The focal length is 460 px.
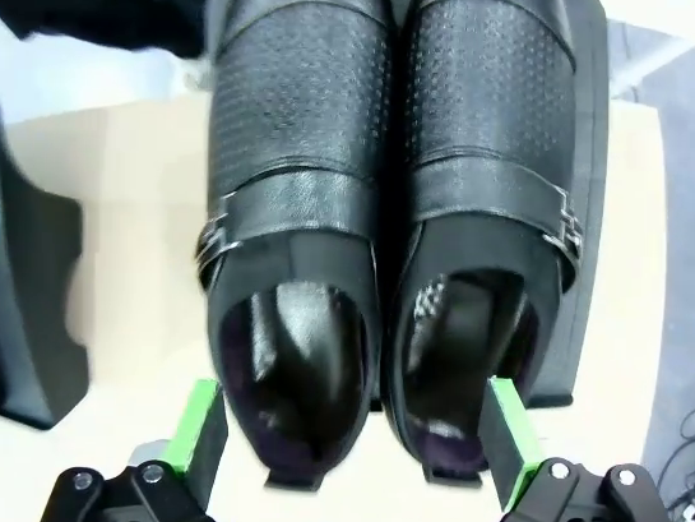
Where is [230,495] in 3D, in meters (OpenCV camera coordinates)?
(-0.098, 0.196, 0.343)

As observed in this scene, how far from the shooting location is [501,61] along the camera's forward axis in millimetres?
161

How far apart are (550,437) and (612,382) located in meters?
0.07

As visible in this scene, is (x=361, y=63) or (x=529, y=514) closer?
(x=529, y=514)

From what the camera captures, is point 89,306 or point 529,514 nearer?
point 529,514

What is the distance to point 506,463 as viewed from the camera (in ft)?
0.34

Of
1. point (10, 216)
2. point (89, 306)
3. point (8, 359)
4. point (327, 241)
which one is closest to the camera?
point (327, 241)

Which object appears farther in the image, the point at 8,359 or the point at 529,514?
the point at 8,359

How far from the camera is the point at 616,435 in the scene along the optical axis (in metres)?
0.32

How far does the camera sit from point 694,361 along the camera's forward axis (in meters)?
1.12

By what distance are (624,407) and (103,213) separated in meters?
0.45

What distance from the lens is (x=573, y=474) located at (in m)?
0.09

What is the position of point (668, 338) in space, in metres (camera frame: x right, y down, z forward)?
(0.958, 0.231, 1.127)

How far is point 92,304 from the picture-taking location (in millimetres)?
343

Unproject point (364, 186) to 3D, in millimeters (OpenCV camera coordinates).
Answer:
(6, -27, 167)

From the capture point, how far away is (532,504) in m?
0.08

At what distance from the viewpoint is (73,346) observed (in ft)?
1.08

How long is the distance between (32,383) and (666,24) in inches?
24.27

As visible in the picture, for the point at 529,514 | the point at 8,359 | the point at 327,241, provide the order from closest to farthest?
1. the point at 529,514
2. the point at 327,241
3. the point at 8,359

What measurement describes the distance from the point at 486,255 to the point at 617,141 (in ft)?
0.80

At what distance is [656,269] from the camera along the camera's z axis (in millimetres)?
309

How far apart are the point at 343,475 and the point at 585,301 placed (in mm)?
221

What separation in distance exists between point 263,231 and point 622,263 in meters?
0.28
